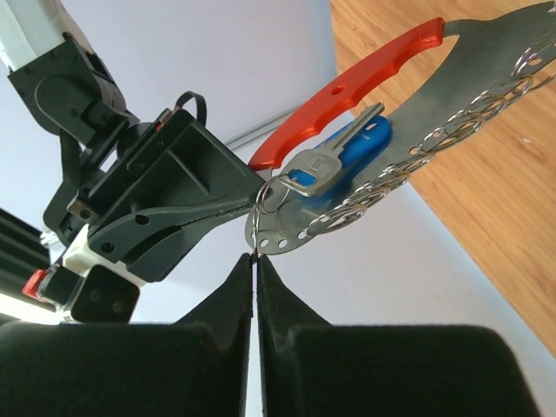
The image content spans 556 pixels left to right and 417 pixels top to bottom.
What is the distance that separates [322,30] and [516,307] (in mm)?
722

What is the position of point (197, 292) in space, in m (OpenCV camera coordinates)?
(-0.192, 0.199, 0.880)

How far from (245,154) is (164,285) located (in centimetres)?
42.1

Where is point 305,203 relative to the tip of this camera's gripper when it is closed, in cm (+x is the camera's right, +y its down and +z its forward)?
(2.1, -2.2, 2.8)

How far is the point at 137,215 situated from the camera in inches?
8.30

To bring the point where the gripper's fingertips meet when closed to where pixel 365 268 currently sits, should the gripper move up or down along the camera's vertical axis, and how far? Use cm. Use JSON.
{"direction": "down", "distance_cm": 11.3}

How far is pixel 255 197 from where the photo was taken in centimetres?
17.5

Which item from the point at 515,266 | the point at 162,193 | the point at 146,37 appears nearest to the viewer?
the point at 162,193

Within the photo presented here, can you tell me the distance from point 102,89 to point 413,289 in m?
0.704

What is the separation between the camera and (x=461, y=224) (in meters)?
0.736

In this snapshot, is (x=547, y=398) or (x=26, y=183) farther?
(x=26, y=183)

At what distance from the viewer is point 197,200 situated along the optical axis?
0.672 feet

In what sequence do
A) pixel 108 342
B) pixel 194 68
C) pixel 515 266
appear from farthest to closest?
pixel 194 68, pixel 515 266, pixel 108 342

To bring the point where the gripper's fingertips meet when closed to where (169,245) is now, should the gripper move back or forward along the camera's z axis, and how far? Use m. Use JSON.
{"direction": "forward", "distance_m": 0.078}

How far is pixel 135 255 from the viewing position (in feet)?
0.761

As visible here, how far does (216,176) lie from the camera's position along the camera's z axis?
0.650 ft

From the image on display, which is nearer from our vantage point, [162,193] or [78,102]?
[162,193]

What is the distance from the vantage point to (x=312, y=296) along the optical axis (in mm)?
828

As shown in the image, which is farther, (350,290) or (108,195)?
(350,290)

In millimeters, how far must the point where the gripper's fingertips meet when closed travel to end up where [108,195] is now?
128

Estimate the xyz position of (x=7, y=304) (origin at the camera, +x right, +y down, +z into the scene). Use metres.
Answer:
(-1.712, 0.607, 2.249)

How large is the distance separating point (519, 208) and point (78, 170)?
0.566 meters

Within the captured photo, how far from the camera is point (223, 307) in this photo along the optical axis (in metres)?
0.090

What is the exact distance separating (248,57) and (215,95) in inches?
4.81

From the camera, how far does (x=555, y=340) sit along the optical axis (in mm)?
623

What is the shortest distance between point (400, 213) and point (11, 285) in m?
2.525

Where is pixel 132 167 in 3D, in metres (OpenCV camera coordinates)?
(-0.087, -0.025, 0.219)
